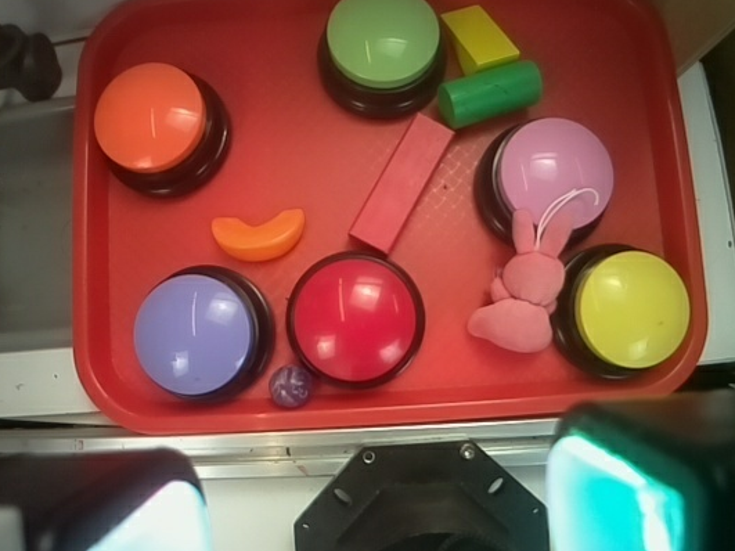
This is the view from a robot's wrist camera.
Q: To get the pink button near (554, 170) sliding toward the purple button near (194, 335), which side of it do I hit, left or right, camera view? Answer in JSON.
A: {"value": "right"}
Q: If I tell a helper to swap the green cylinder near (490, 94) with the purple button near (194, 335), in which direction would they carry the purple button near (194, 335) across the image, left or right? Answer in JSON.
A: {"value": "right"}
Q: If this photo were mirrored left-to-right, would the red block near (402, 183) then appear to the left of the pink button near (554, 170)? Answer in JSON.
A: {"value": "no"}
